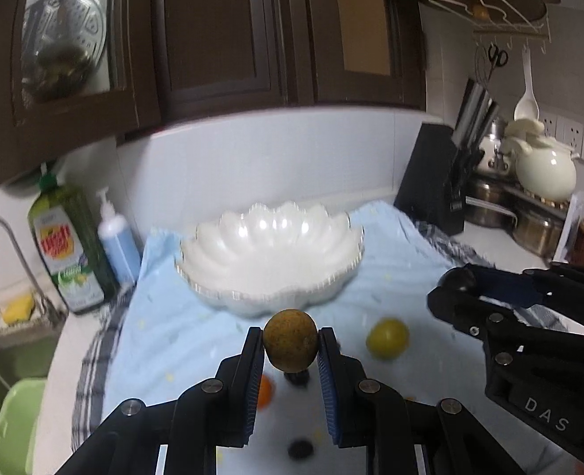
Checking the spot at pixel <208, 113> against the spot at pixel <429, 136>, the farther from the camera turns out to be the spot at pixel <208, 113>.
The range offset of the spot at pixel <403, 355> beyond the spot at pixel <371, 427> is 21.7 cm.
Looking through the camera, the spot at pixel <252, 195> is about 53.6 cm away.
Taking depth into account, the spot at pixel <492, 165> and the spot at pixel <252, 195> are 55.4 cm apart.
